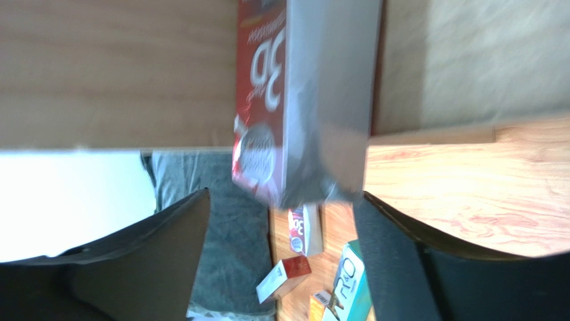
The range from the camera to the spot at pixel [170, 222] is 9.8 centimeters.
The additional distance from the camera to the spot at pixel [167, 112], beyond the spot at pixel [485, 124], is 5.2 centimeters.
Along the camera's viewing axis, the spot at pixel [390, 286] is 9.4 centimeters out.
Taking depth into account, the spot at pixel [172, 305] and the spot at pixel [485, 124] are 11.4 centimeters apart.
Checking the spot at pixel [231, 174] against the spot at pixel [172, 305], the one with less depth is the spot at pixel [172, 305].
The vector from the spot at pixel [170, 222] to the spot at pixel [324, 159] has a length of 5.8 centimeters.
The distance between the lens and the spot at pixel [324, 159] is 10.5 centimeters.
